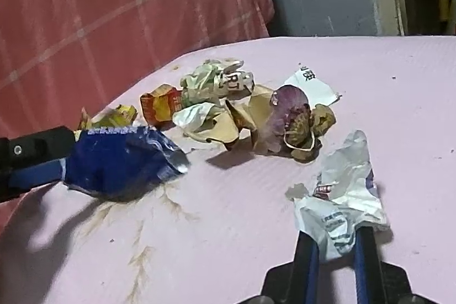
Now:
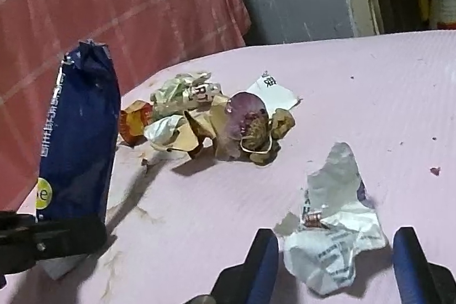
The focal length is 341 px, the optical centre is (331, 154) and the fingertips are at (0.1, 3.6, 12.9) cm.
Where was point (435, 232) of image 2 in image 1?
out of view
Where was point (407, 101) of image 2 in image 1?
[453, 107]
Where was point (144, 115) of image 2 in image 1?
[171, 100]
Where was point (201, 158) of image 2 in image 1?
[237, 150]
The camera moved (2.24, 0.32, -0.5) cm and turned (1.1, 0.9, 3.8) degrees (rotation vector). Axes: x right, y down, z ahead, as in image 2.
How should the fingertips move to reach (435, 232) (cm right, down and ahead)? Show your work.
Same point in image 1: out of view, so can't triangulate
Depth by eye: about 12.2 cm
Right of the camera: about 4.0 cm
Down from the camera: about 3.0 cm
From the fingertips = (right, down, depth) - fingertips = (4.0, 3.0, 12.2) - (0.1, 3.6, 12.9) = (3.9, -0.6, -0.7) cm
Is that point where the fingertips would close? maybe
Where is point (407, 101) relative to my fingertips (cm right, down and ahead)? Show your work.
Same point in image 1: (453, 107)
Lens distortion: too large to triangulate
Depth by eye: about 20.1 cm
Right of the camera = (x - centre x) * depth / focal length = (407 - 331) * 20.1 / 341 = 4.5 cm
Down from the camera = (y - centre y) * depth / focal length = (101 - 154) * 20.1 / 341 = -3.1 cm
From the fingertips = (right, down, depth) - fingertips = (4.5, -3.1, 20.1) - (0.1, 3.6, 12.9) = (4.4, -6.7, 7.2) cm
Is that point where the fingertips would close? no
